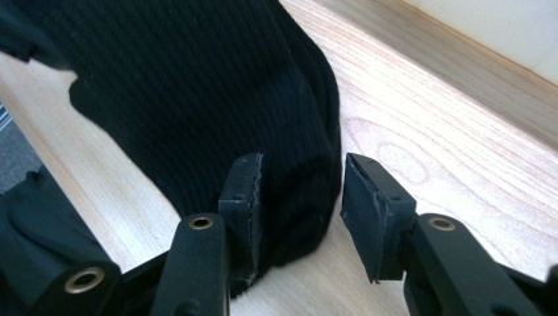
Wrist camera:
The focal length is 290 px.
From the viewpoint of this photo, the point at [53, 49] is eight centimetres away.
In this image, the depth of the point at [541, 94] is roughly twelve centimetres.
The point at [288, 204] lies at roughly ten centimetres from the camera.
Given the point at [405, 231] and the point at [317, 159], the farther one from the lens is the point at [317, 159].
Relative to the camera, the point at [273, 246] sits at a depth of ten centimetres.
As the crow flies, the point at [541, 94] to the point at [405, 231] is eleven centimetres.
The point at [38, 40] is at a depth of eight centimetres.
